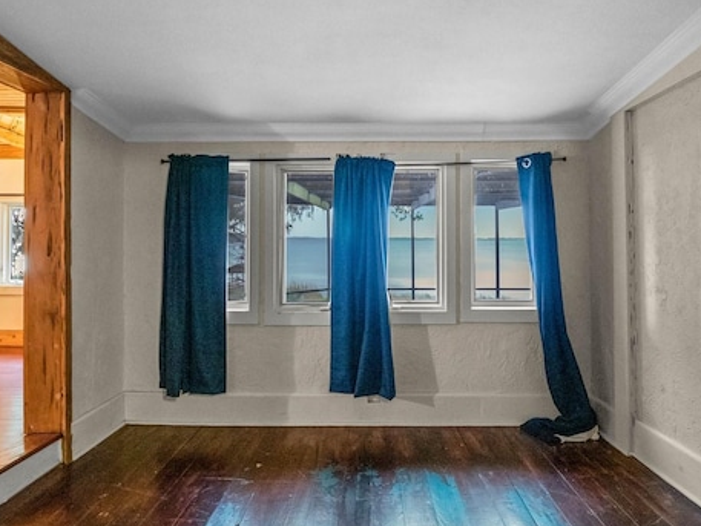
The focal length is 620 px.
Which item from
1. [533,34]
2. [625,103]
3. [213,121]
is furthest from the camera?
[213,121]

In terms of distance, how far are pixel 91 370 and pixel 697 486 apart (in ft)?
12.2

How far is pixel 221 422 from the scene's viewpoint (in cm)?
487

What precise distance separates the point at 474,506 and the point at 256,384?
2.18m

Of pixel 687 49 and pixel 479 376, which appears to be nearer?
pixel 687 49

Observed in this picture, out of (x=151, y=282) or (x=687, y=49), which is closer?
(x=687, y=49)

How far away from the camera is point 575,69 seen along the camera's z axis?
343 centimetres

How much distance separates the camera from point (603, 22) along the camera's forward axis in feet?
9.02

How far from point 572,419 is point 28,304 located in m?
3.66

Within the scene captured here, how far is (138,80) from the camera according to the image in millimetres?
3693

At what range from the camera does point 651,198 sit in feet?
12.0

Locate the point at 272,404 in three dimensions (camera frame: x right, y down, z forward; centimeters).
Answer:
(-60, 108, 486)

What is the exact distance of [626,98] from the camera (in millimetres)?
3804

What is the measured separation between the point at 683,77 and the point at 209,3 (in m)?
2.37

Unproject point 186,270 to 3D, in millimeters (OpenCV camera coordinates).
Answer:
(-1233, 53, 4725)

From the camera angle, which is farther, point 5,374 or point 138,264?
point 5,374

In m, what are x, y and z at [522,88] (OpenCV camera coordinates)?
(1.07, -1.09, 3.77)

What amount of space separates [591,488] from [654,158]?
1923mm

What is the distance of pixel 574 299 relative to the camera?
15.6 feet

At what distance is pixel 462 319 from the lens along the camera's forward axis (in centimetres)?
483

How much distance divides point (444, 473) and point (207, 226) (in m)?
2.44

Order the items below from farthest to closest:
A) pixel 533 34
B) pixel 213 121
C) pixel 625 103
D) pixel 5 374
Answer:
pixel 5 374 > pixel 213 121 > pixel 625 103 > pixel 533 34

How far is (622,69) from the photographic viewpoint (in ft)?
11.3
